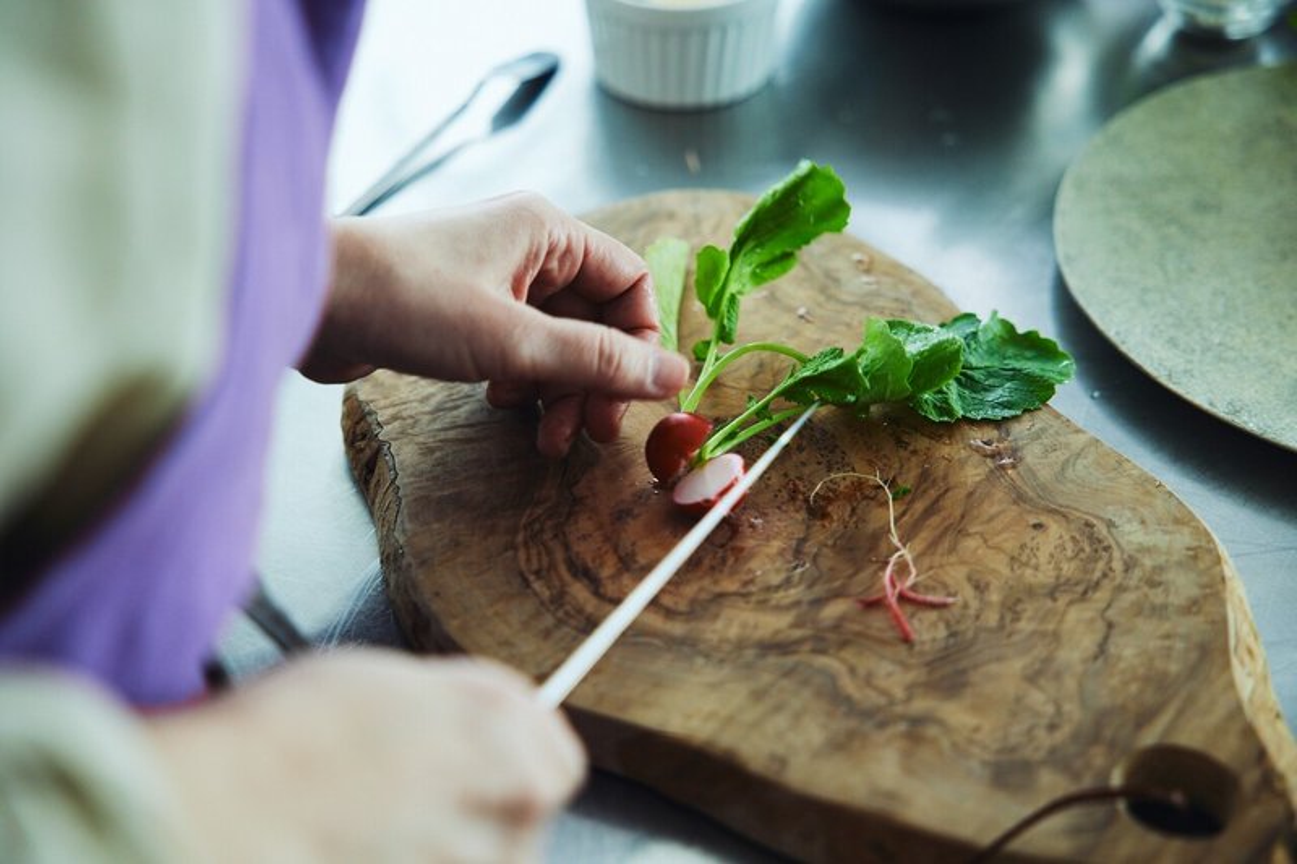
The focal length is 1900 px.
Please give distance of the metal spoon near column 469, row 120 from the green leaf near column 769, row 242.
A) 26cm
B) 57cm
A)
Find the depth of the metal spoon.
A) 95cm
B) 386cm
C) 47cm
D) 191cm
A)
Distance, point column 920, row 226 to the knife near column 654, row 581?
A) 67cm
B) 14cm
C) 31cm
C)
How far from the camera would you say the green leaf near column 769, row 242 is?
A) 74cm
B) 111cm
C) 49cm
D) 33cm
A)
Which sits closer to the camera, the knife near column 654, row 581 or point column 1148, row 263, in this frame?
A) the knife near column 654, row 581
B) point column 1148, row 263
A)
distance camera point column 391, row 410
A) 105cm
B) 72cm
B)
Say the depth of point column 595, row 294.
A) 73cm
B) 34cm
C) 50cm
A)
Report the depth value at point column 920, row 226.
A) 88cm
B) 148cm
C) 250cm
A)
